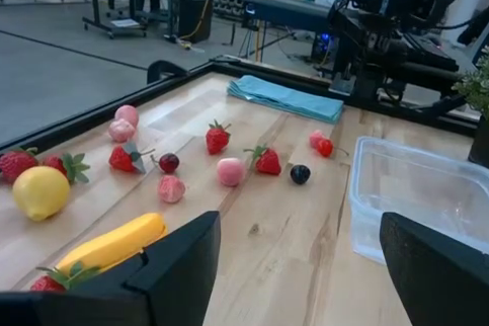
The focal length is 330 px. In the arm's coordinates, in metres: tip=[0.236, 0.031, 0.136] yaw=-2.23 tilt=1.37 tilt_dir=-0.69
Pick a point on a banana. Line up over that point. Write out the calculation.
Banana: at (111, 243)
Going straight down, the gripper lands: below the picture
Gap right in the picture: about -0.119 m
Gap up in the picture: about 0.104 m
Picture right, in the arm's axes = (cos(yaw), sin(yaw)) = (cos(-2.23), sin(-2.23)) = (-0.612, -0.790)
Picture up, in the arm's axes = (-sin(yaw), cos(yaw)) = (0.790, -0.612)
Move = gap right * picture right + gap up * picture up = -0.119 * (-0.612, -0.790) + 0.104 * (0.790, -0.612) = (0.155, 0.030) m
Goal = tip + move = (0.236, 0.031) + (0.155, 0.030) = (0.391, 0.061) m
Distance to move = sqrt(0.155^2 + 0.030^2) = 0.158 m
Lined up before the move (within 0.02 m)? 0.158 >= 0.02, so no
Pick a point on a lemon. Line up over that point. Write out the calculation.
Lemon: at (42, 193)
Going straight down, the gripper lands: below the picture
Gap right in the picture: about -0.209 m
Gap up in the picture: about 0.162 m
Picture right, in the arm's axes = (cos(yaw), sin(yaw)) = (cos(-2.23), sin(-2.23)) = (-0.612, -0.790)
Picture up, in the arm's axes = (-sin(yaw), cos(yaw)) = (0.790, -0.612)
Move = gap right * picture right + gap up * picture up = -0.209 * (-0.612, -0.790) + 0.162 * (0.790, -0.612) = (0.256, 0.066) m
Goal = tip + move = (0.236, 0.031) + (0.256, 0.066) = (0.492, 0.097) m
Distance to move = sqrt(0.256^2 + 0.066^2) = 0.264 m
Lined up before the move (within 0.02 m)? 0.264 >= 0.02, so no
